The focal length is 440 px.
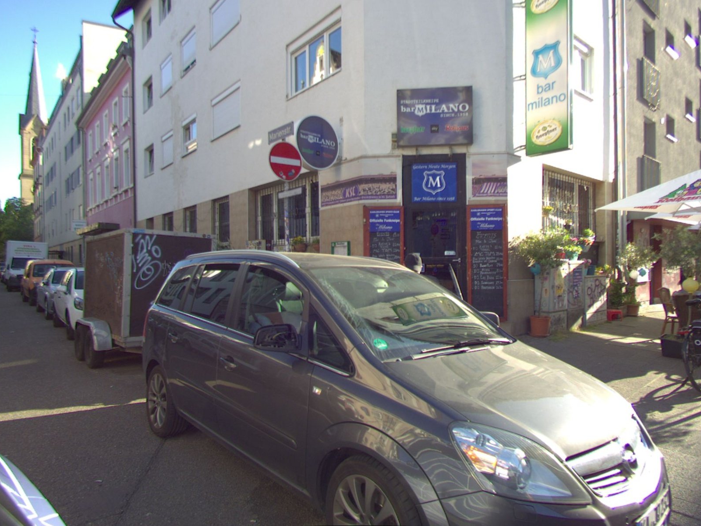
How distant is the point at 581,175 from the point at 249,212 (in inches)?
329

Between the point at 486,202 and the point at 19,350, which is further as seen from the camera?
the point at 19,350

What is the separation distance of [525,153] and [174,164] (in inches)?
503

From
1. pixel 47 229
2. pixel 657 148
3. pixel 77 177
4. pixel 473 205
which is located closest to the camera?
pixel 473 205

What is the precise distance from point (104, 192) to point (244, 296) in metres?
26.9

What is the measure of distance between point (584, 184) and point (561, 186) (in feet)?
5.27

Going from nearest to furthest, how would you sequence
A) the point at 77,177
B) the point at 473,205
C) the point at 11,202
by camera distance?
1. the point at 473,205
2. the point at 77,177
3. the point at 11,202

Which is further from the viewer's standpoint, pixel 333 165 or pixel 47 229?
pixel 47 229

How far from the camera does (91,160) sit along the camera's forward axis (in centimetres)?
2880

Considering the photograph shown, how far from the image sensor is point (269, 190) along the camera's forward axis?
11284mm

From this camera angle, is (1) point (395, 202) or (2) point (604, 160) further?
(2) point (604, 160)

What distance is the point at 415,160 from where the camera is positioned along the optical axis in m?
7.99

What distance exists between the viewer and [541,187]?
8.60 m

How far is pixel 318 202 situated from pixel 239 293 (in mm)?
6308

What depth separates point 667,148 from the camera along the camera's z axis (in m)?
14.2

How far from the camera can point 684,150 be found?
15402 millimetres

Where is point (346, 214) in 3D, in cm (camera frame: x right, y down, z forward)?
(-7, -91, 845)

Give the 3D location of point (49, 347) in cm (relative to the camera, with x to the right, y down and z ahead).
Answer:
(-582, 160, 861)

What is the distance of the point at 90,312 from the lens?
291 inches

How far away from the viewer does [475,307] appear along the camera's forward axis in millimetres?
3215

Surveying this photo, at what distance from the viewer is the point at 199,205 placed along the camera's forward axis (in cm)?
1438

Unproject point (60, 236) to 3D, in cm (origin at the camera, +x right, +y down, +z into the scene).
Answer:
(-2691, -234, 4120)

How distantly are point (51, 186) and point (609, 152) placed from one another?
171 ft
